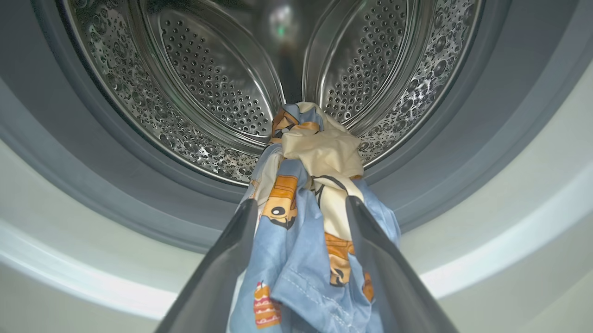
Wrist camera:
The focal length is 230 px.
Of point (326, 277) and point (162, 239), the shallower in depth is point (326, 277).
Seen from the camera, the clothes located at (320, 152) lies at a depth of 18.2cm.
The z-distance from the camera to point (190, 240) is 17.2cm.
The distance from the clothes located at (320, 152) to point (541, 210) is 16.9cm.
Seen from the camera, point (268, 228) lies at a depth of 13.6cm.
In the comparison between point (541, 210) and point (280, 291), the closer to the camera is point (280, 291).
Point (117, 196) sits 15.0cm from the camera.
